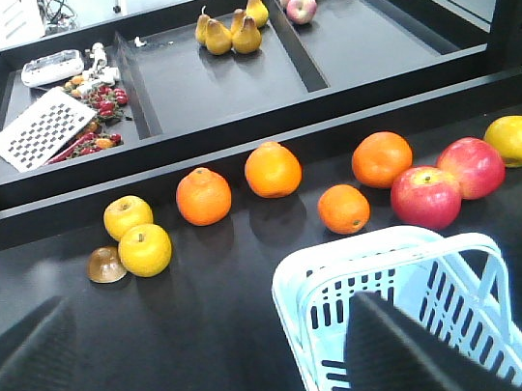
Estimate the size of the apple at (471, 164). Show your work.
True size ≈ 8.9 cm
Endpoints: (453, 142), (493, 191)
Size in the image = √((493 − 453)² + (191 − 142)²) = 63 px
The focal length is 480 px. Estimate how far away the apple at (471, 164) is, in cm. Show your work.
Distance = focal length × true size / size in the image = 480 × 8.9 / 63 = 67.8 cm
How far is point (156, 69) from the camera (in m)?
1.27
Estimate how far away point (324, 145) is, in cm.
85.4
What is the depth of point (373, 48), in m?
1.14
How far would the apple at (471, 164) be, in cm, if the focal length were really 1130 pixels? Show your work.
Distance = focal length × true size / size in the image = 1130 × 8.9 / 63 = 159.6 cm
